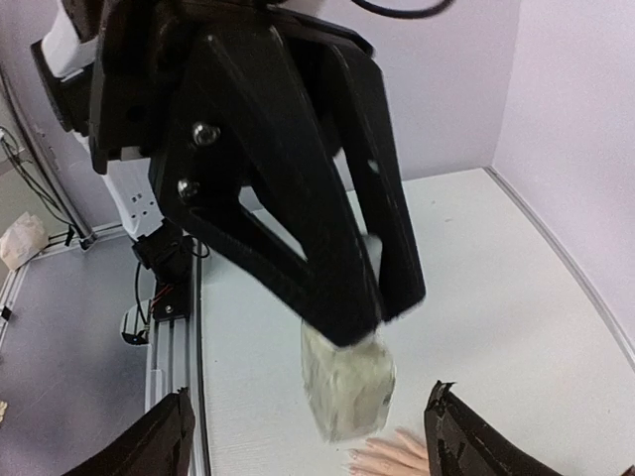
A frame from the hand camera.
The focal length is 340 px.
Q: distance from camera to the point at (x=479, y=323)? No need to be exact.
A: The camera's distance to the point at (x=479, y=323) comes out to 50 cm.
Q: Which is farther out, the point at (x=364, y=99) or the point at (x=34, y=289)?
A: For the point at (x=364, y=99) versus the point at (x=34, y=289), the deeper object is the point at (x=34, y=289).
Q: Is the point at (x=522, y=149) at a shallower depth than the bottle located at (x=347, y=382)? (Y/N)
A: N
Q: Tell which is farther away: the point at (x=172, y=390) or the point at (x=47, y=317).
A: In this photo, of the point at (x=172, y=390) and the point at (x=47, y=317), the more distant one is the point at (x=47, y=317).
Q: Give an estimate of the distance between the point at (x=34, y=289) and the point at (x=522, y=149). No need to be exact.
A: The point at (x=34, y=289) and the point at (x=522, y=149) are 121 cm apart.
Q: Say how far the bottle located at (x=347, y=382) is from the point at (x=479, y=323). No need to be exact.
A: The bottle located at (x=347, y=382) and the point at (x=479, y=323) are 50 cm apart.
